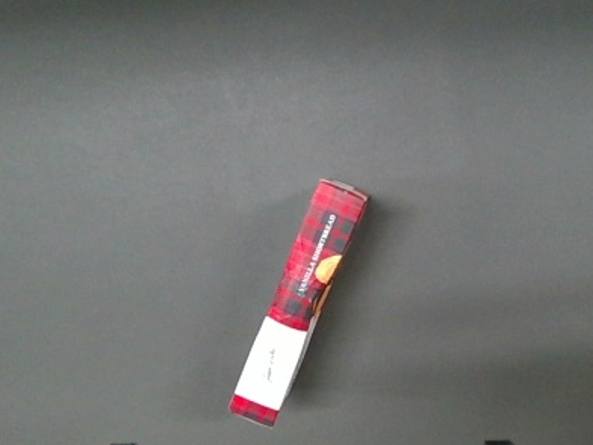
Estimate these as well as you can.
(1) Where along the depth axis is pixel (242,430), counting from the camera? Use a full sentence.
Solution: Judging by eye, pixel (242,430) is 59.0 centimeters from the camera.
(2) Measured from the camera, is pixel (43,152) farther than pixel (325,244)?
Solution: Yep
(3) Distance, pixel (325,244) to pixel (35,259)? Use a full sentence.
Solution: The direct distance between pixel (325,244) and pixel (35,259) works out to 30.4 centimeters.
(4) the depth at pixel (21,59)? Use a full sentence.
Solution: Pixel (21,59) is at a depth of 58.6 centimeters.
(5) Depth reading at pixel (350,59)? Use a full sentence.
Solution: Pixel (350,59) lies at roughly 54.6 centimeters from the camera.
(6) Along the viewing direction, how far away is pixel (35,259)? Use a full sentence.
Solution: From where the picture was taken, pixel (35,259) is about 59.8 centimeters away.
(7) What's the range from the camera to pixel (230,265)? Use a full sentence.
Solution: From the lens, pixel (230,265) is about 57.5 centimeters away.
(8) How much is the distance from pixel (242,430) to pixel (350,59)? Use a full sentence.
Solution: The distance from pixel (242,430) to pixel (350,59) is 37.7 centimeters.
